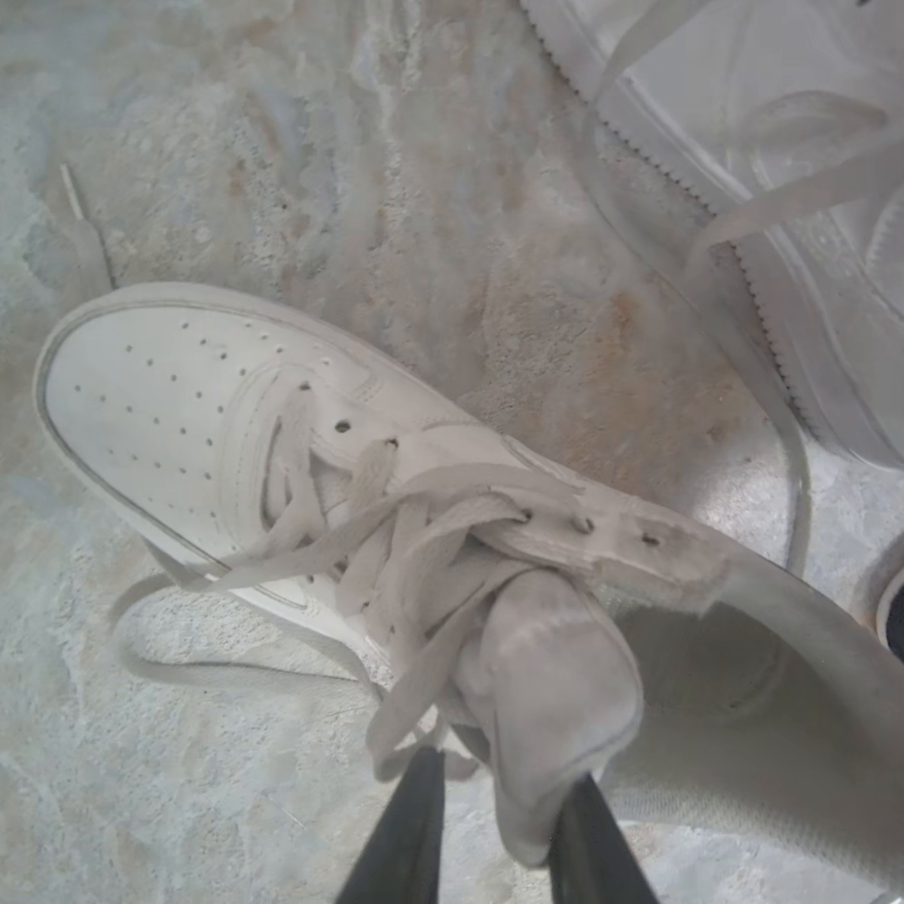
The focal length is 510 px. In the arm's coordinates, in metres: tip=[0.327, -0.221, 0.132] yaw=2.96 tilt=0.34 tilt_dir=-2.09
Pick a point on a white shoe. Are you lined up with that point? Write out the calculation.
White shoe: at (168, 392)
Going straight down, the gripper lands at: (496, 761)
Offset right in the image ≈ -0.090 m
Offset up in the image ≈ 0.065 m
Image right, in the arm's axes = (cos(yaw), sin(yaw)) = (cos(2.96), sin(2.96)) = (-0.984, 0.181)
Image up, in the arm's axes = (-sin(yaw), cos(yaw)) = (-0.181, -0.984)
Move = offset right × image right + offset up × image up = -0.090 × (-0.984, 0.181) + 0.065 × (-0.181, -0.984) = (0.077, -0.080) m
Target = tip + move = (0.327, -0.221) + (0.077, -0.080) = (0.404, -0.301) m
Distance to move = √(0.077² + (-0.080)²) = 0.111 m
Lined up (within 0.02 m)? 0.111 ≥ 0.02, so no
